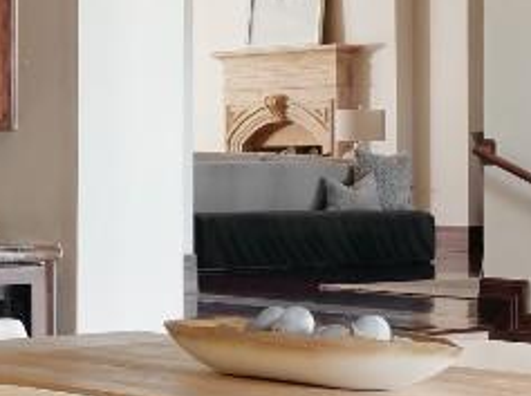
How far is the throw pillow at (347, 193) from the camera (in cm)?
1283.6
